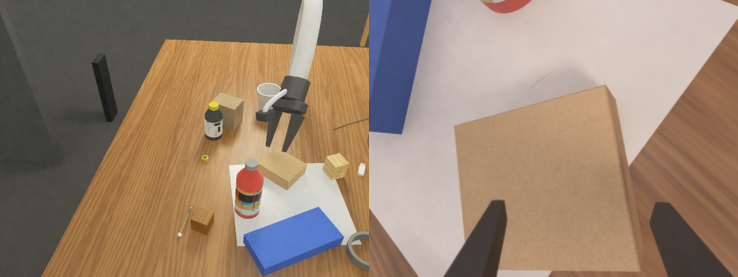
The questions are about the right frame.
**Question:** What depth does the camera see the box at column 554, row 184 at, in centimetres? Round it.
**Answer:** 13 cm.

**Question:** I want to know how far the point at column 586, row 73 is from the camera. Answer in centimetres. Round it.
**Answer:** 17 cm.

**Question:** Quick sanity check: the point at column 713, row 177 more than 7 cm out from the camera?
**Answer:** Yep.

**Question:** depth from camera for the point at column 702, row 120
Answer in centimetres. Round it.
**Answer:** 14 cm.

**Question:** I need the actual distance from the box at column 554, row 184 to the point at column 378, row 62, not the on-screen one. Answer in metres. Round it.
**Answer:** 0.19 m.

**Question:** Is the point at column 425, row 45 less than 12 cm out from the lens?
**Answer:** Nope.

